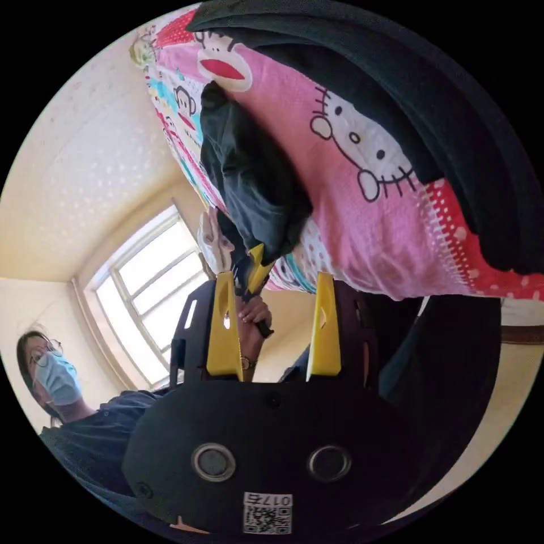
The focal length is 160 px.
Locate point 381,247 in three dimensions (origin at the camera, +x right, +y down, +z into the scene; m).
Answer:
(0.080, -0.021, 0.098)

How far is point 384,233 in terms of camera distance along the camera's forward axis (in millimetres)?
89

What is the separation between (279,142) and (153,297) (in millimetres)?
2098

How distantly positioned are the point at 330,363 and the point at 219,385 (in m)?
0.046

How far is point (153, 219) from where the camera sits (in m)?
1.388

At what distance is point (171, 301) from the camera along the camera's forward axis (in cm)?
163.4

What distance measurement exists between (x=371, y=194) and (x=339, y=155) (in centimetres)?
3.4

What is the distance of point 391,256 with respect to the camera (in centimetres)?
9.4

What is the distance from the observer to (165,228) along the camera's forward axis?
1595 millimetres

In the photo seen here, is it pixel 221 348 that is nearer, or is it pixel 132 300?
pixel 221 348

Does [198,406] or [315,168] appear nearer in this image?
[198,406]

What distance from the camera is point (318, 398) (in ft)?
0.143

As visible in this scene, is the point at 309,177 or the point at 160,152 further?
the point at 160,152

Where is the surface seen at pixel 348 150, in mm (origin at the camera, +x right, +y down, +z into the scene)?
(48, -79, 73)

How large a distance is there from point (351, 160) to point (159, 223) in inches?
81.07

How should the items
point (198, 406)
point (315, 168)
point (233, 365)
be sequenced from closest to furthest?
point (198, 406), point (233, 365), point (315, 168)

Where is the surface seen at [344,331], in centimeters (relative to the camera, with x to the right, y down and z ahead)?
(3.7, 2.7, 7.2)

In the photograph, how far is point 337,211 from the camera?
0.116 meters

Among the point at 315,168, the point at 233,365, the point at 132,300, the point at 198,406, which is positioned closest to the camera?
the point at 198,406

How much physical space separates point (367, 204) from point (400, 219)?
0.97 inches

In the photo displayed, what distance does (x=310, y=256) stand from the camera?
192mm

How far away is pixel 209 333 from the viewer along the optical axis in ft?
0.240

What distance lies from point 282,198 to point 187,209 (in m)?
1.679
